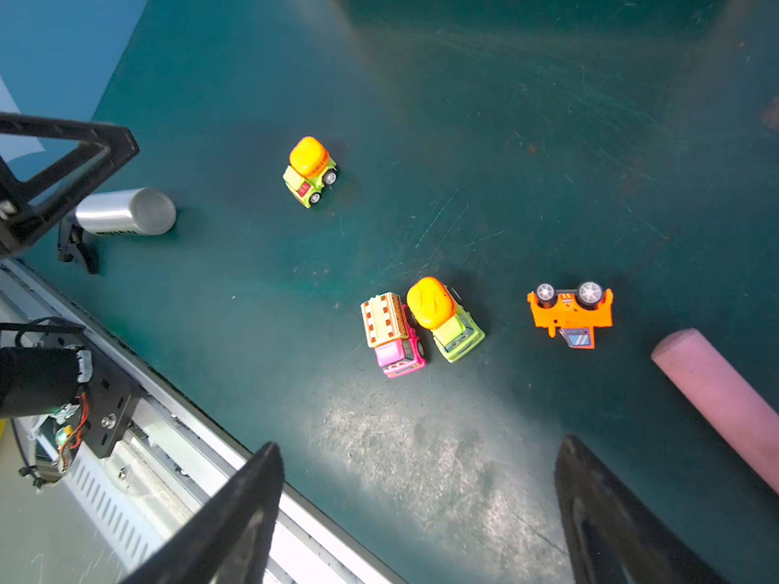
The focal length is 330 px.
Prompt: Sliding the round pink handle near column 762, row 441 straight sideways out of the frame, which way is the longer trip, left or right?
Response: left

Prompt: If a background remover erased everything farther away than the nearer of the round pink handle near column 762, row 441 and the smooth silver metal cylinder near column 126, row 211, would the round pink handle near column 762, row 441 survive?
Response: yes

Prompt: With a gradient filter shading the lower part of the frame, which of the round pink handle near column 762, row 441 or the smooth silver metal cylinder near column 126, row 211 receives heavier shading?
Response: the round pink handle

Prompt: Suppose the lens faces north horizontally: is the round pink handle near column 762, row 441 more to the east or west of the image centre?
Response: east

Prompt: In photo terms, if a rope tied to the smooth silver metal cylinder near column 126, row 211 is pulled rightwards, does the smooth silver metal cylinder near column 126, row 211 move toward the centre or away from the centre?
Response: toward the centre

